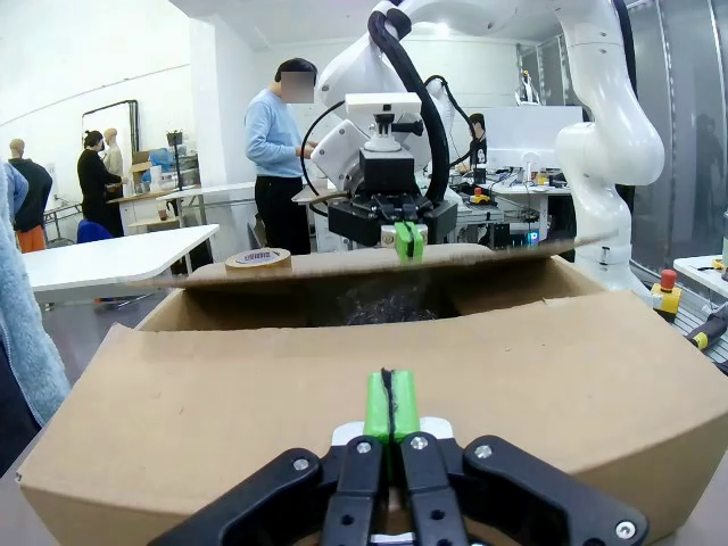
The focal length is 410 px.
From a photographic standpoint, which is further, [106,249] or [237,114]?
[237,114]

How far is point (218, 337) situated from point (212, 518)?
0.135 m

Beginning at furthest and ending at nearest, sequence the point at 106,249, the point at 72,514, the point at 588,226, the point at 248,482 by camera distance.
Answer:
the point at 106,249 → the point at 588,226 → the point at 72,514 → the point at 248,482

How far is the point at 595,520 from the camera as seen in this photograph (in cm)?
6.6

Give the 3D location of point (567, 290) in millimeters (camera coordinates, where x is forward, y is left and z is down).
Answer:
(311, -169, 10)

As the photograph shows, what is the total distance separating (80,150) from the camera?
468.6 centimetres

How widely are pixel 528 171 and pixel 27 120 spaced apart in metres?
6.530

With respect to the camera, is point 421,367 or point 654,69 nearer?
point 421,367

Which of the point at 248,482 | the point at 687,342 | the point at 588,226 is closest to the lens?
the point at 248,482

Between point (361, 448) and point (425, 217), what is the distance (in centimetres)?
26.6

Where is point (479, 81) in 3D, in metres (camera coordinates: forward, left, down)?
(4.558, -1.452, -2.438)

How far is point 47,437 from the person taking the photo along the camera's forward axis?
0.432 feet

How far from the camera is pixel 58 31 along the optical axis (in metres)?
3.941

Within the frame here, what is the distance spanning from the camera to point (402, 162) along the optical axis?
0.389 m

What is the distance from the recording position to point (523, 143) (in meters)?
2.217

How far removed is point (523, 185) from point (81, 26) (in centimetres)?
600.1

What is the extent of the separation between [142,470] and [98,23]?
6.428 meters

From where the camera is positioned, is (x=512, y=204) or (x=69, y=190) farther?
(x=69, y=190)

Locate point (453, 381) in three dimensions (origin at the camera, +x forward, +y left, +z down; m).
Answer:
(0.166, -0.038, 0.043)

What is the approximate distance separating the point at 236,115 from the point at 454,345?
4419 mm

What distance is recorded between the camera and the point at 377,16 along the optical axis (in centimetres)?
45.6

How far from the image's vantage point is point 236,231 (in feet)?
13.706

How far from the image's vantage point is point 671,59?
2.172 metres
